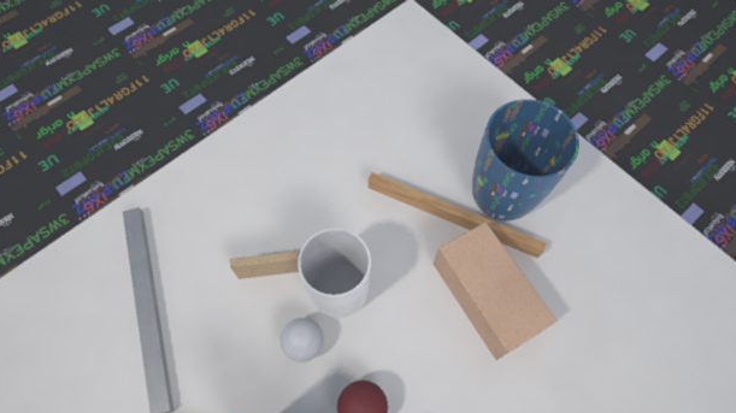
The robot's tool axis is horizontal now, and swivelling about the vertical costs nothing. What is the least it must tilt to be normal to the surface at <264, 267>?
~1 degree
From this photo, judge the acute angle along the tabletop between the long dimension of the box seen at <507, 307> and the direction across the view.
~60 degrees
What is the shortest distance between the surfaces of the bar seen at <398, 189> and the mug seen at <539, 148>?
~10 mm
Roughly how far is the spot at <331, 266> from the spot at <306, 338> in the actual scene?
~88 mm
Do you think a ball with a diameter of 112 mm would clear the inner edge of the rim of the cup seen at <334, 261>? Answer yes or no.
No
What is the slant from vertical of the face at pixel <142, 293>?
~90 degrees
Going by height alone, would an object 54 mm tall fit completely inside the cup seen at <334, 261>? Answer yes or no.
Yes
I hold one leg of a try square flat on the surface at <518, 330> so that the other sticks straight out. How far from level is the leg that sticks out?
~90 degrees
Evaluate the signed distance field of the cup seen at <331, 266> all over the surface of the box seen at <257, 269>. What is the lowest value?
~10 mm
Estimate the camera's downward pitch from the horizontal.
~65 degrees
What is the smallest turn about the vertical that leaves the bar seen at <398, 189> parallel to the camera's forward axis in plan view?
~66 degrees
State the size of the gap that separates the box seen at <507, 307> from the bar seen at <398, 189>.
~7 mm
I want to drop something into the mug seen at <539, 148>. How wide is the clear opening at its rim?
~78 mm
